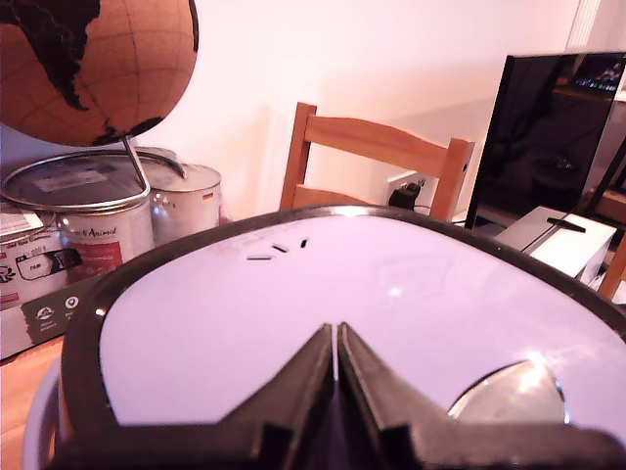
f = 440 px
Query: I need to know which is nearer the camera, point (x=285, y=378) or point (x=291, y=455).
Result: Point (x=291, y=455)
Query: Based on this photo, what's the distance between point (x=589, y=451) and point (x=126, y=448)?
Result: 2.2in
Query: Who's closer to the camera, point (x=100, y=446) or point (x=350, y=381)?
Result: Point (x=100, y=446)
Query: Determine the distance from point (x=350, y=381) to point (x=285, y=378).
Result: 0.6in
